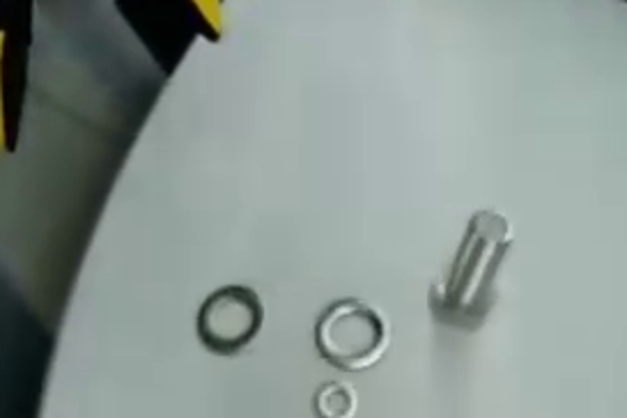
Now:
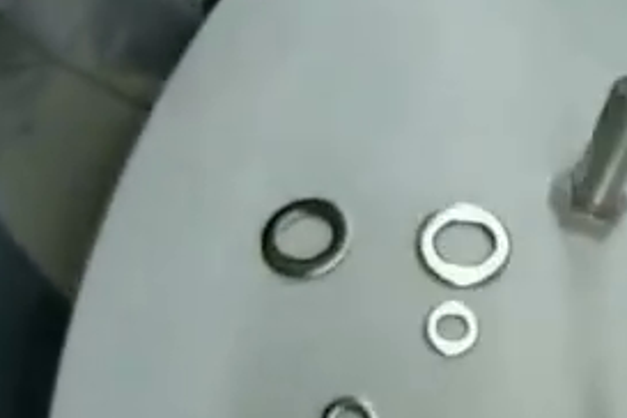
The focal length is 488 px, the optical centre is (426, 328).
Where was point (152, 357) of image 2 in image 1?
[113, 408]
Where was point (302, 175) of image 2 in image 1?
[232, 261]
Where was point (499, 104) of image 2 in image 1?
[405, 198]
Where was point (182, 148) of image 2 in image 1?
[139, 224]
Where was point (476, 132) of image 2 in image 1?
[380, 226]
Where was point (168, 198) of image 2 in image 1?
[126, 272]
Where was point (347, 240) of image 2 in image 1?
[263, 323]
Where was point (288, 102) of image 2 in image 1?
[227, 187]
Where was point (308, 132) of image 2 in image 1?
[241, 220]
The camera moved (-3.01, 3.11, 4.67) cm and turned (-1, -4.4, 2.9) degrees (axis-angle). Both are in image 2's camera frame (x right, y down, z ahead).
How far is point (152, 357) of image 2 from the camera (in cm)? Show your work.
Match in image 1: (113, 408)
Lens distortion: too large to triangulate
Estimated depth ≈ 16.1 cm
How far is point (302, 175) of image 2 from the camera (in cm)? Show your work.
Match in image 1: (232, 261)
Lens distortion: too large to triangulate
Estimated depth ≈ 19.4 cm
